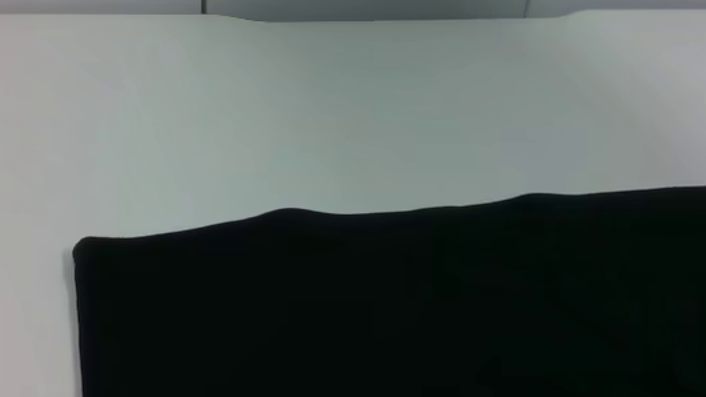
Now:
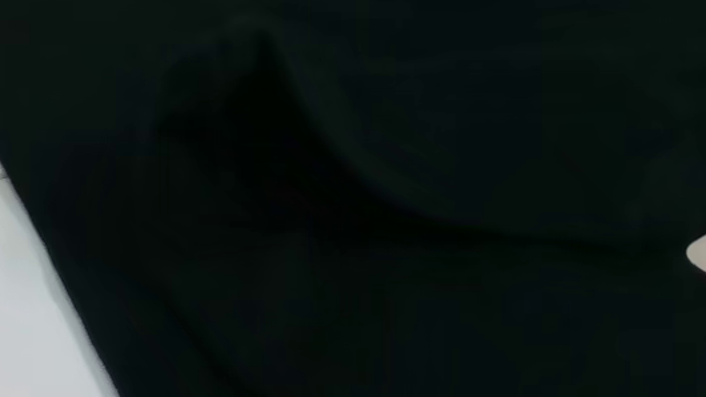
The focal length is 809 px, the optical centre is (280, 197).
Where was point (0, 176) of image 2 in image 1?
out of view
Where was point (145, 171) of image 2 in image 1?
out of view
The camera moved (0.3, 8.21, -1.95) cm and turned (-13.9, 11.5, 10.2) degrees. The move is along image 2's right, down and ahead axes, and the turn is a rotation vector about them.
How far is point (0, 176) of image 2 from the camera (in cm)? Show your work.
Same point in image 1: out of view, so can't triangulate
Depth by eye ≈ 29.5 cm
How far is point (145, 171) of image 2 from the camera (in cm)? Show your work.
Same point in image 1: out of view, so can't triangulate
Depth by eye ≈ 29.0 cm
